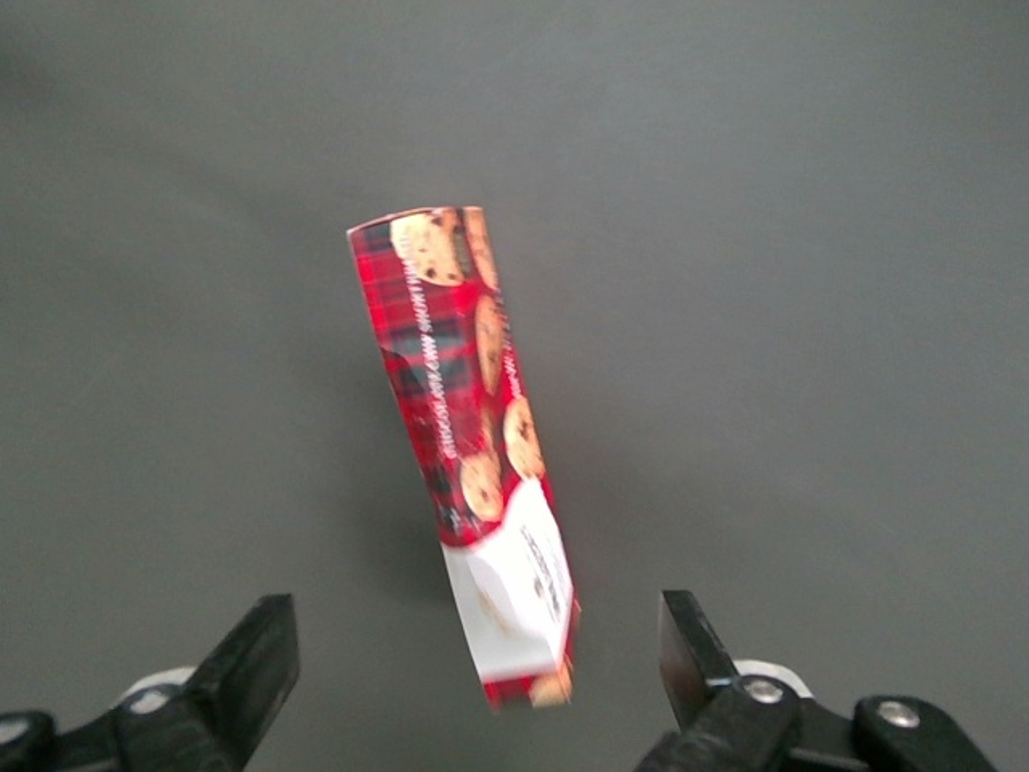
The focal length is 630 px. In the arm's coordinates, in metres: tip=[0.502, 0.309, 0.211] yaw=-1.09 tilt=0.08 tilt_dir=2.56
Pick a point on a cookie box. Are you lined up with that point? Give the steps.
Cookie box: pixel (467, 433)
Where the gripper would land: (517, 427)
Gap right in the image: about -0.019 m
Gap up in the image: about 0.011 m
Image right, in the arm's axes = (cos(yaw), sin(yaw)) = (cos(-1.09), sin(-1.09)) = (0.462, -0.887)
Image up, in the arm's axes = (-sin(yaw), cos(yaw)) = (0.887, 0.462)
Move = gap right * image right + gap up * image up = -0.019 * (0.462, -0.887) + 0.011 * (0.887, 0.462) = (0.001, 0.022) m
Goal = tip + move = (0.502, 0.309) + (0.001, 0.022) = (0.503, 0.331) m
Length of the move = sqrt(0.001^2 + 0.022^2) = 0.022 m
Lined up (within 0.02 m)? 0.022 >= 0.02, so no
